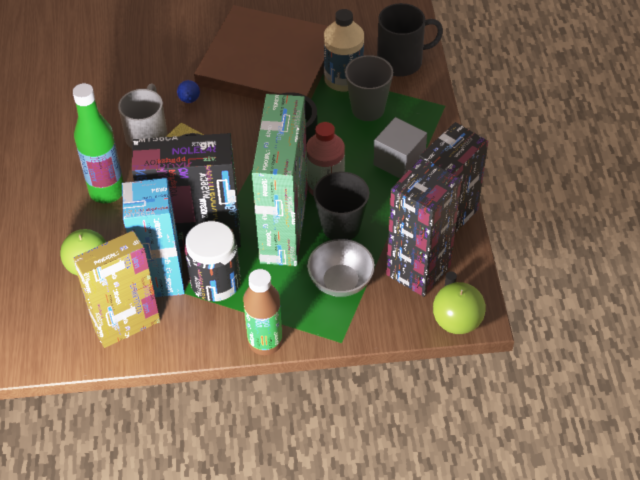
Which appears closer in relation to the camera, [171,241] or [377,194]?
[171,241]

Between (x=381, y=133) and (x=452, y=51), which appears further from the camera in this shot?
(x=452, y=51)

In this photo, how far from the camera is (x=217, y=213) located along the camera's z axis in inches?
70.56

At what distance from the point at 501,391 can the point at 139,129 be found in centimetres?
105.5

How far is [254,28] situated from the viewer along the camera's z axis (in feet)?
7.01

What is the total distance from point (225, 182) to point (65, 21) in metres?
0.66

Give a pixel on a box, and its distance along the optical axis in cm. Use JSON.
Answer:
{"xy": [280, 179], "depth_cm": 167.8}

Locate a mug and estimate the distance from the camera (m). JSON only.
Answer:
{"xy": [407, 44], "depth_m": 2.038}

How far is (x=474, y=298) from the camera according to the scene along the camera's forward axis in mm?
1717

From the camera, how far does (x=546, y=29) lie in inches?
128.23

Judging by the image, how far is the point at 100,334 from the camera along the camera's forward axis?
5.649 feet

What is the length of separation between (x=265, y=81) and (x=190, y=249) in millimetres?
450

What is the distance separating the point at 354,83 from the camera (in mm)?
2026

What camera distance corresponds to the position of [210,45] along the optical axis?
2.11m

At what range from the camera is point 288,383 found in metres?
2.57

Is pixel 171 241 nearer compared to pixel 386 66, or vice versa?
pixel 171 241

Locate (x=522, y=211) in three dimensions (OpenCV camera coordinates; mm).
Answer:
(496, -70, 2859)

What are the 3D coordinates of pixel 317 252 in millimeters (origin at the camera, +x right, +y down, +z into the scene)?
(-4, 19, 1816)

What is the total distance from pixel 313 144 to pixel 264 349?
0.34m
